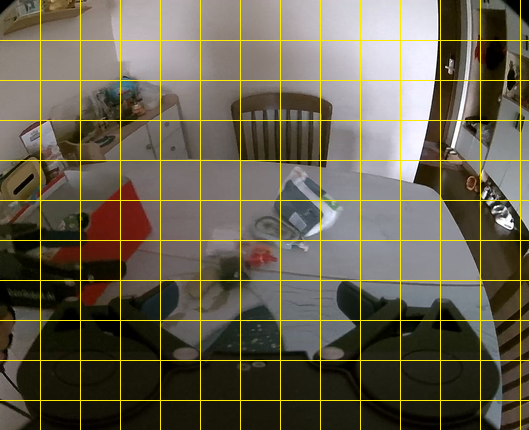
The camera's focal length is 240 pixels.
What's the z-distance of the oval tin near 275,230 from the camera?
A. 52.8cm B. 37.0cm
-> B
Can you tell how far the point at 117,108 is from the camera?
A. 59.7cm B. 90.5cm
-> B
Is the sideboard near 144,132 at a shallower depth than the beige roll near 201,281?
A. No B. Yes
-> A
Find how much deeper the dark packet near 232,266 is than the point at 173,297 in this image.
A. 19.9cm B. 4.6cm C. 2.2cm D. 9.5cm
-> A
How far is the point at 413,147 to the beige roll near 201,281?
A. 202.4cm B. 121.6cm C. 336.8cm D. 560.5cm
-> B
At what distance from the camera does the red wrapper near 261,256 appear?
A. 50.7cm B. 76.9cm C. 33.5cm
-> C
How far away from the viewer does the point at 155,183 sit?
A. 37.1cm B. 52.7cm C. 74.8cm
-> B
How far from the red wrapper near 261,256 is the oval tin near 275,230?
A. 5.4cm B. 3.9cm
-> A
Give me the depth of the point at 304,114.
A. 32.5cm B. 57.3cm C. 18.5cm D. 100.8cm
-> D
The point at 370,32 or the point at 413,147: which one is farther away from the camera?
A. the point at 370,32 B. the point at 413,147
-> B
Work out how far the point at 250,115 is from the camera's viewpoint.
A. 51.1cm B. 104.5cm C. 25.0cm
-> B
